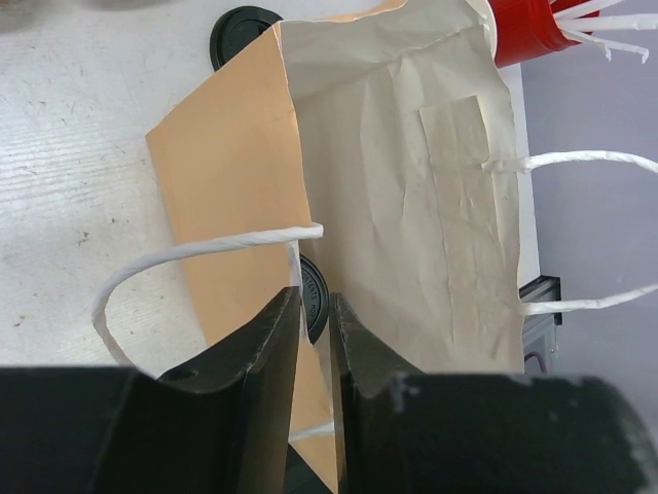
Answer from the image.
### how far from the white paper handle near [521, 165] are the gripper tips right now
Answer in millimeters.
119 mm

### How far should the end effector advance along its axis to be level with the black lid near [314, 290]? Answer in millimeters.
92 mm

